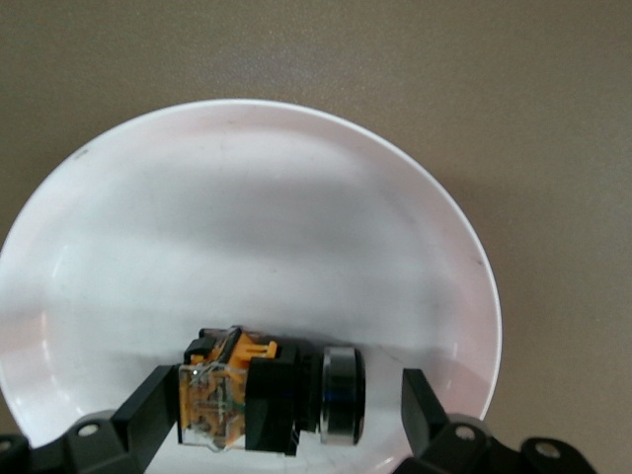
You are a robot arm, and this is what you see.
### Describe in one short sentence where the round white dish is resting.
The white dish is resting on a plain brownish surface.

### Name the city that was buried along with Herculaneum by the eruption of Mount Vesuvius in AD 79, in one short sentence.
The city of Pompeii was buried along with Herculaneum.

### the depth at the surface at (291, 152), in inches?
5.4

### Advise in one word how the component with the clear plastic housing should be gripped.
Gently

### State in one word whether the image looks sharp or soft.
Soft

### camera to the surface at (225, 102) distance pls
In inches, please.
4.6

